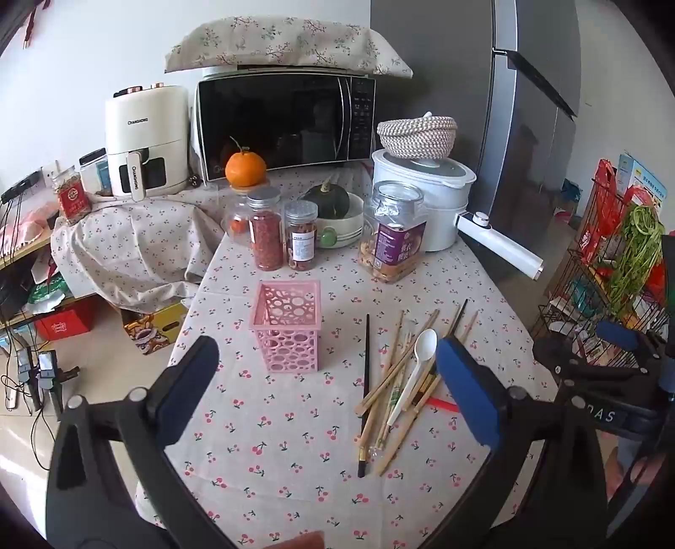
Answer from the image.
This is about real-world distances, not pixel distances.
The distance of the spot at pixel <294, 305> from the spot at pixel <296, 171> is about 45.1 cm.
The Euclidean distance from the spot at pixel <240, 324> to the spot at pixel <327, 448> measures 22.4 cm.
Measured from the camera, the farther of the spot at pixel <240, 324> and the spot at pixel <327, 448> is the spot at pixel <240, 324>.
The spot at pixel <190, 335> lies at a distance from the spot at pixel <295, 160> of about 47.0 cm.
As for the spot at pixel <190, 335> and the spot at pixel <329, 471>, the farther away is the spot at pixel <190, 335>.
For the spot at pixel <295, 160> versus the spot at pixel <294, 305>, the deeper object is the spot at pixel <295, 160>.
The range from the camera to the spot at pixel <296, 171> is 66.3 cm.
